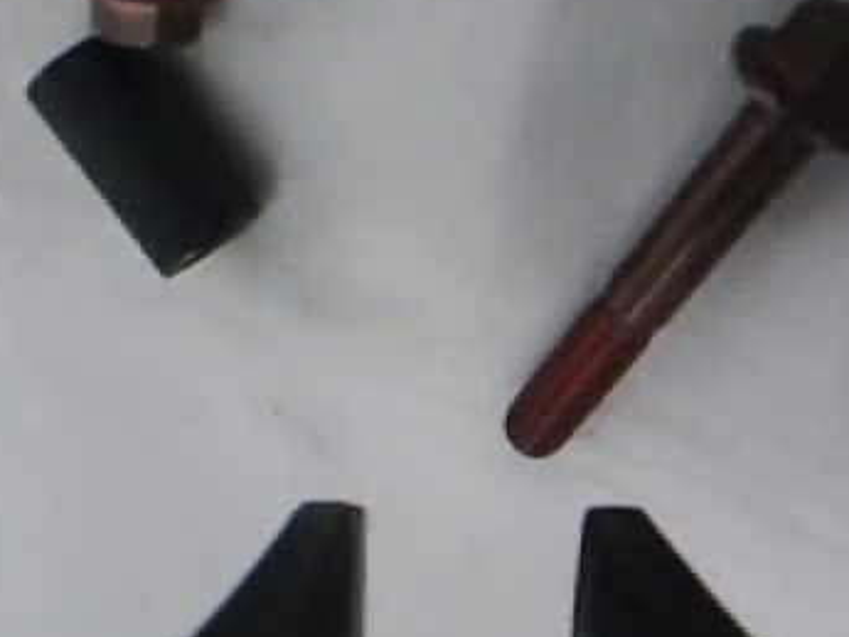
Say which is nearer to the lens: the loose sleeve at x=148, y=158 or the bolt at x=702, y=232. bolt
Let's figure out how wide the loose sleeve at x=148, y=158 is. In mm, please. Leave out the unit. 21
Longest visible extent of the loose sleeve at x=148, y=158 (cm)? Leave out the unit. 3.3
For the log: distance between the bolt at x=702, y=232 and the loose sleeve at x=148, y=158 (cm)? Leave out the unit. 7.6
